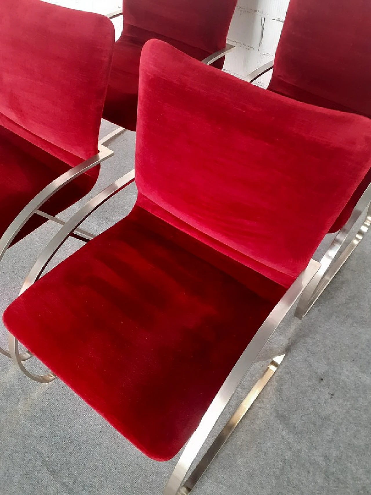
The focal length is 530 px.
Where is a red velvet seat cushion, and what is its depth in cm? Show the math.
Location: (140, 329)
Opposite edges: (39, 280), (227, 373)
Apparent span = sqrt((227 - 39)**2 + (373 - 280)**2) = 210 px
Physical span ~ 46.5 cm
Distance from the camera = focal length * physical span / apparent span = 530 * 46.5 / 210 = 117.4 cm
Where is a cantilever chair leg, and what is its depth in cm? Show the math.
Location: (51, 253)
Opposite edges: (14, 362), (131, 170)
Apparent span = sqrt((131 - 14)**2 + (362 - 170)**2) = 225 px
Physical span ~ 53.7 cm
Distance from the camera = focal length * physical span / apparent span = 530 * 53.7 / 225 = 126.5 cm
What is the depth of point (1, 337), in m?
1.560
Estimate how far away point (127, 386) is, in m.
1.089
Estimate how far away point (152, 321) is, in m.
1.187
